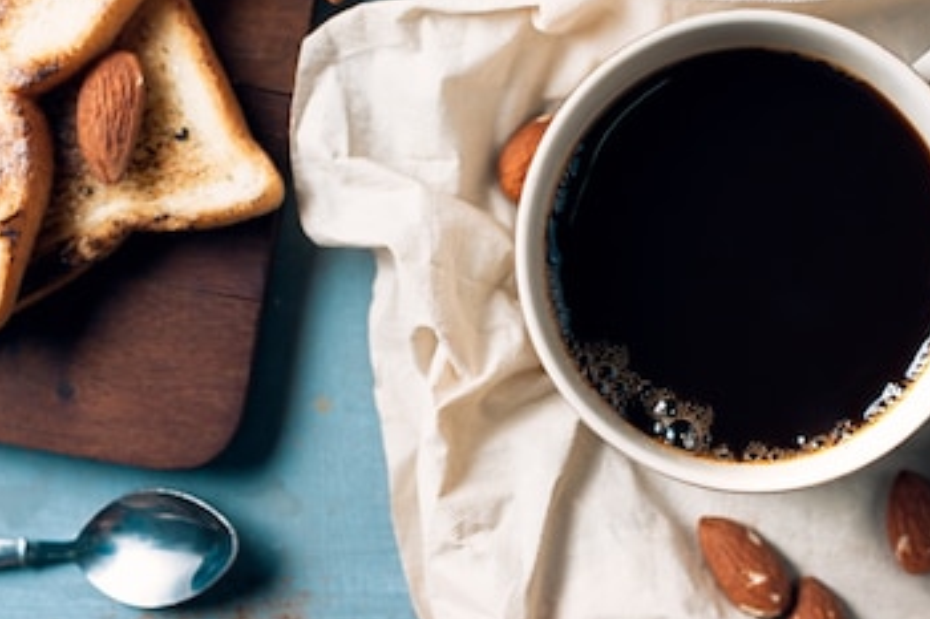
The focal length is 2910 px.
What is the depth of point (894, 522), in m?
0.552
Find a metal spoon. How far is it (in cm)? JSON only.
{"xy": [104, 548], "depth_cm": 57.4}
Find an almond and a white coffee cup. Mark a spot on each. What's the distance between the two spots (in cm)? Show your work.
Almond: at (110, 115), depth ≈ 55.0 cm
White coffee cup: at (894, 91), depth ≈ 50.0 cm
Gap across the image ≈ 14.1 cm
Depth gap = 55.0 − 50.0 = 5.0 cm
Straight-line distance = √(gap across the image² + depth gap²) = √(14.1² + 5.0²) = 15.0 cm
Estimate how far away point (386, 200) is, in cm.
55.2
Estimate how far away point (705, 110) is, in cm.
51.3
